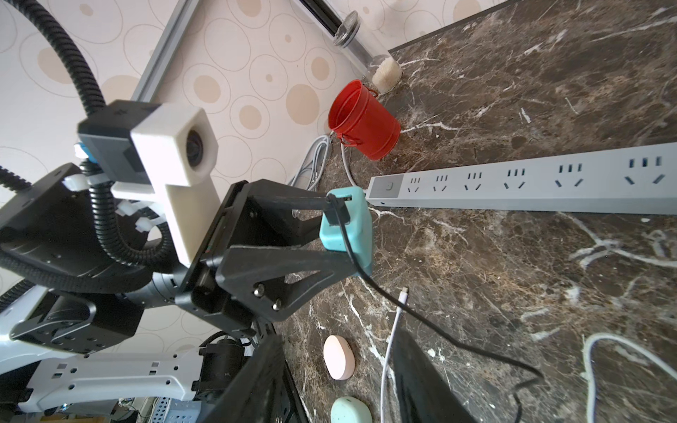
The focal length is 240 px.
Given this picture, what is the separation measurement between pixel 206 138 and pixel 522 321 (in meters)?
0.30

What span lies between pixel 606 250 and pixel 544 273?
4.7 cm

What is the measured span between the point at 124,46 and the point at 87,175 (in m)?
0.57

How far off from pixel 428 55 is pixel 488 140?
0.27 meters

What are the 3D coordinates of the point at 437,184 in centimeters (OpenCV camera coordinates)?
(13.5, -3.2, 32.0)

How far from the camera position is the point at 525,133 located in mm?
288

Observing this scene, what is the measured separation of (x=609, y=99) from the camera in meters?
0.24

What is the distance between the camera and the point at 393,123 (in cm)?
46.0

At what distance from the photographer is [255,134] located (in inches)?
25.98

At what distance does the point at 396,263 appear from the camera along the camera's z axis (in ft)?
1.19

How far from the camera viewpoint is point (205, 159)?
0.427 feet

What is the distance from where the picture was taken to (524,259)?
245 mm

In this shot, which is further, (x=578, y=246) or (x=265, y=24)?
(x=265, y=24)

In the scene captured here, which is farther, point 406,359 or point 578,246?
point 578,246

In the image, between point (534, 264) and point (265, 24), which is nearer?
point (534, 264)

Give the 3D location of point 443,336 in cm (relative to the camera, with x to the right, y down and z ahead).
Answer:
(12.3, 13.8, 27.6)

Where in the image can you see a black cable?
[423, 319]

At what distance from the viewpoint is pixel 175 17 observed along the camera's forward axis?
0.50m
